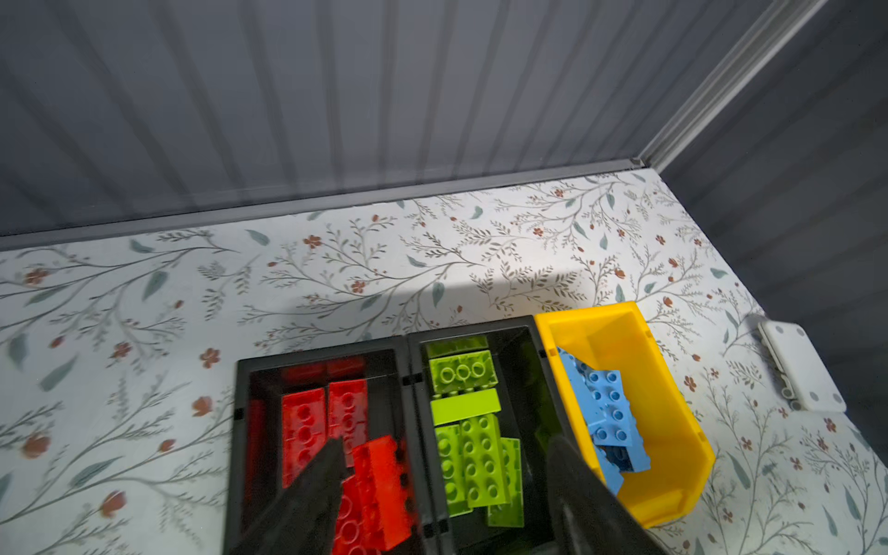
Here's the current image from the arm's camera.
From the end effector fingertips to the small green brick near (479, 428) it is 19.8 centimeters.
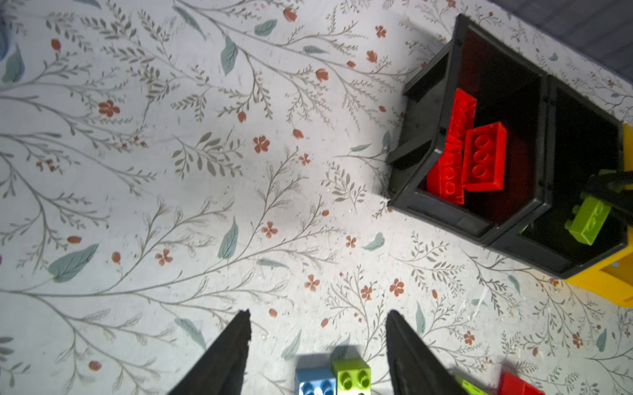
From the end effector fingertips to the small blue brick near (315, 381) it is 12.4 centimeters.
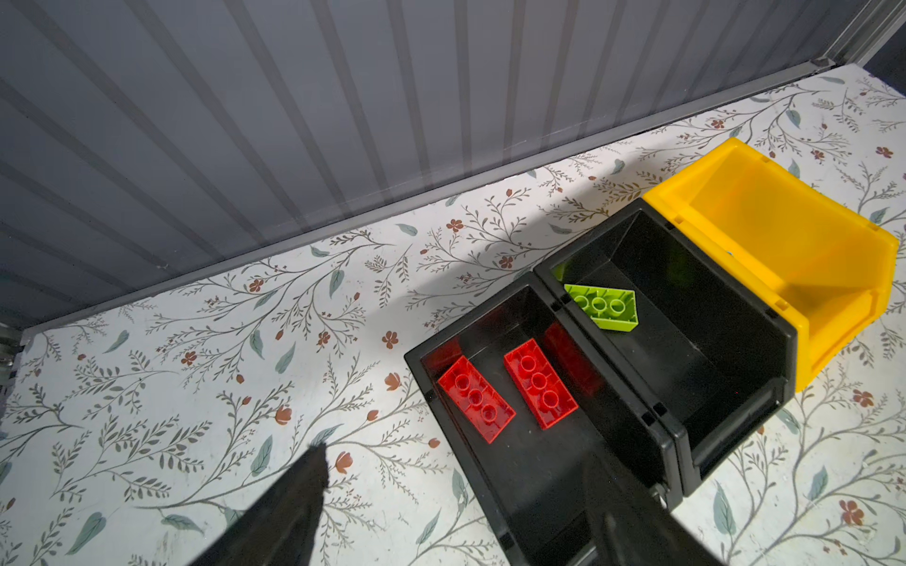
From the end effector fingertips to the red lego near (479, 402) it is 17.5 centimeters.
